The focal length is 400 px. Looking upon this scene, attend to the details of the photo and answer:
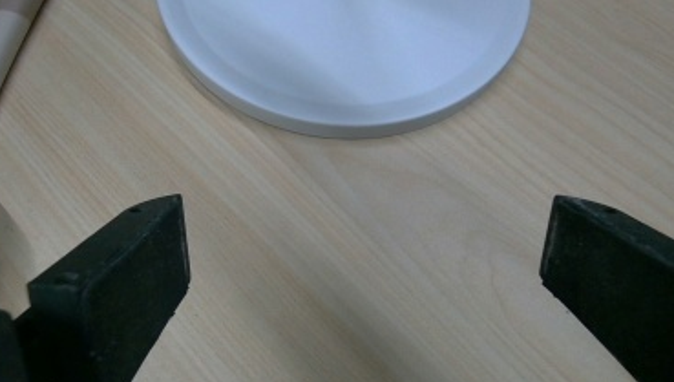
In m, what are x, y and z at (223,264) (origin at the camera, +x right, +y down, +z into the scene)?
(-0.049, 0.031, 0.170)

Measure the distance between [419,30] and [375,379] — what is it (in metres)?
0.169

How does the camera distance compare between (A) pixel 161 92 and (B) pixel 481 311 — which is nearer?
(B) pixel 481 311

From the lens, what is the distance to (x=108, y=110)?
7.55 inches

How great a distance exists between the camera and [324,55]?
199 mm

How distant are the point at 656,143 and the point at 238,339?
8.91 inches

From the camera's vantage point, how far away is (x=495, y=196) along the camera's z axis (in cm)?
19.0

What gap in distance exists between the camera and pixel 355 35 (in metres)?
0.204

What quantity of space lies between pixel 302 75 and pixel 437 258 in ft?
0.353

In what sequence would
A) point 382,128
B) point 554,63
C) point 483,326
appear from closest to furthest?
point 483,326 < point 382,128 < point 554,63

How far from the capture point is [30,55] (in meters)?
0.200

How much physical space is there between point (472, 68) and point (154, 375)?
19.9 centimetres

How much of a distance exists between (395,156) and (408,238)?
41 millimetres

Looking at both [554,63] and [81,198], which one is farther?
[554,63]

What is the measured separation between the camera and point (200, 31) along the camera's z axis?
0.199 meters

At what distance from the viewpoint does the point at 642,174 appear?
0.655 ft

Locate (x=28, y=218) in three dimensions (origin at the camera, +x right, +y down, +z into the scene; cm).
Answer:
(-13.6, 1.2, 17.1)

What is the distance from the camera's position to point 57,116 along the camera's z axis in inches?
7.44

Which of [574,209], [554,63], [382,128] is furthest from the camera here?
[554,63]

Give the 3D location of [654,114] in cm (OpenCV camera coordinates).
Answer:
(16.9, -4.1, 21.2)

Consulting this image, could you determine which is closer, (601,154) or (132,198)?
(132,198)

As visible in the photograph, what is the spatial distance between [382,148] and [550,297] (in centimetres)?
10.0

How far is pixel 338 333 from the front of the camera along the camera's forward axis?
0.539 ft
